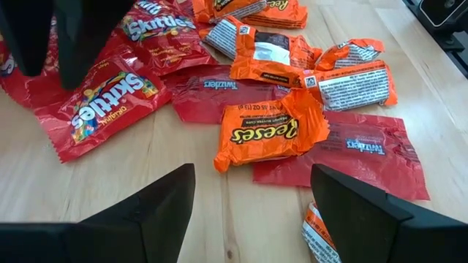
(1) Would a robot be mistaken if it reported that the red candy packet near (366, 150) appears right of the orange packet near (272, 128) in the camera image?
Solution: No.
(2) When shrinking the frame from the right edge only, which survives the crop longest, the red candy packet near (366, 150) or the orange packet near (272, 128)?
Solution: The orange packet.
